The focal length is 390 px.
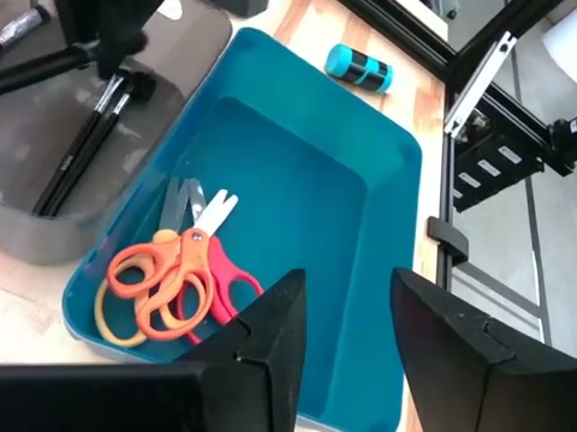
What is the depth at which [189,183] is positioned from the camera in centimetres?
29.2

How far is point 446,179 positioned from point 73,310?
1.372 feet

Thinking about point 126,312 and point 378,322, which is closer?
point 126,312

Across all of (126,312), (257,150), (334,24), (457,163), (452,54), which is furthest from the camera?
(457,163)

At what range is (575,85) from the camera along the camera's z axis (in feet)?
12.080

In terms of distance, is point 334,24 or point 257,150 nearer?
point 257,150

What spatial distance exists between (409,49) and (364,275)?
0.396 m

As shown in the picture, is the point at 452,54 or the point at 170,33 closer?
the point at 170,33

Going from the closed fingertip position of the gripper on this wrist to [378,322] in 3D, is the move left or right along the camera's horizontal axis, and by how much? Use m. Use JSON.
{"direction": "right", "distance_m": 0.046}

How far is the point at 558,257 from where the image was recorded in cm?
216.4

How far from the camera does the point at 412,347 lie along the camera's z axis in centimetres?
8.6

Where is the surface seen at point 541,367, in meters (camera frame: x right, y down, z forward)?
(0.037, 0.022, 0.053)

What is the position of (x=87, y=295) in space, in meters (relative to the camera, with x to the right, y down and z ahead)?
(-0.101, 0.041, 0.204)

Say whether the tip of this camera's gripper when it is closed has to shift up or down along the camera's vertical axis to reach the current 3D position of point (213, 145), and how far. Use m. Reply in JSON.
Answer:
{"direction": "up", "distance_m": 0.077}

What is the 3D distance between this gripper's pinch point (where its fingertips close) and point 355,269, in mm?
229

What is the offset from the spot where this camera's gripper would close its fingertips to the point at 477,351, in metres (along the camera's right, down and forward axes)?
(0.012, 0.002, -0.049)

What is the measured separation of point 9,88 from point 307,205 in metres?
0.215

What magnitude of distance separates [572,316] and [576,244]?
60.8cm

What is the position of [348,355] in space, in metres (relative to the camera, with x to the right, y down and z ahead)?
(0.044, 0.104, 0.284)

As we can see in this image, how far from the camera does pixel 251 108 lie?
362 millimetres

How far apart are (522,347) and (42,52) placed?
0.340 m

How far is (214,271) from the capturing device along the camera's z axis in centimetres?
25.8

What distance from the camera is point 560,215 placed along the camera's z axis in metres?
2.411

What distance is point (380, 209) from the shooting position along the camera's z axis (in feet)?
1.162

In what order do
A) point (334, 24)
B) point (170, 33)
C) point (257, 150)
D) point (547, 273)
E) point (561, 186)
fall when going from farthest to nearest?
1. point (561, 186)
2. point (547, 273)
3. point (334, 24)
4. point (257, 150)
5. point (170, 33)

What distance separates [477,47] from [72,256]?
0.557 meters

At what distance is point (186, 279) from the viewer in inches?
9.63
